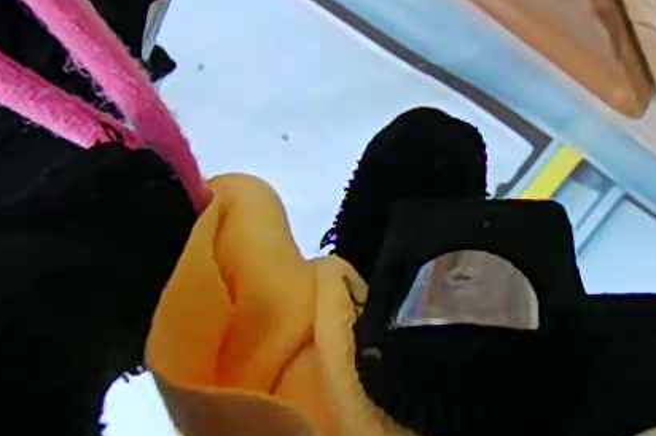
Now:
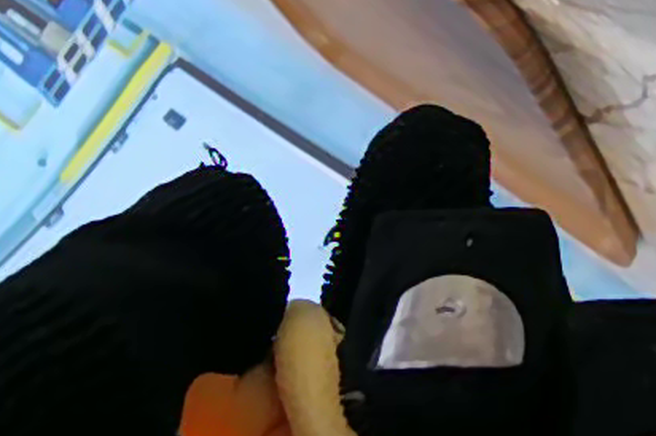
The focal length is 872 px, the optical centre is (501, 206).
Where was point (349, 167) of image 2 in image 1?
[357, 17]
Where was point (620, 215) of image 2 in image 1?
[634, 62]
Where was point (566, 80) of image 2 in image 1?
out of view
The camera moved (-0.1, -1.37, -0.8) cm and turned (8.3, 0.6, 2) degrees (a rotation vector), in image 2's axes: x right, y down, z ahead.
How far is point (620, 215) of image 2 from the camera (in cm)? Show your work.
Same point in image 1: (634, 62)
Lens distortion: small
Corrected for the turn = (634, 62) rotated by (-8.3, -0.6, -2) degrees = (620, 185)
Parallax in y = 185 - 215 = -30 px
Pixels from centre = 185 - 206 = -21 px
Depth = (focal length × move down - pixels from centre × move ahead) / parallax = (872 × (-1.37) - (-21) × (-0.8)) / (-30) = (-1194.64 - 16.8) / (-30) = -1211.44 / (-30) = 40.4 cm
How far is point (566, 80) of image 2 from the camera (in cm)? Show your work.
Same point in image 1: out of view, so can't triangulate
Estimated depth ≈ 31.9 cm
